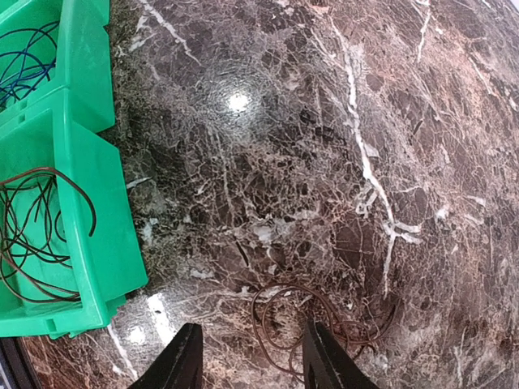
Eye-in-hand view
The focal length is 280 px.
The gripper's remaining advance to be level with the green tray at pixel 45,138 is 75 mm.
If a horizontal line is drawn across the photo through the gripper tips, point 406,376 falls below it.
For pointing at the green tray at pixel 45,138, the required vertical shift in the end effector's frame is up.
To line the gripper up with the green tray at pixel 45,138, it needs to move 127 mm to the left.
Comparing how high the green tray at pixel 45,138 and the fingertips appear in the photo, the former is higher.
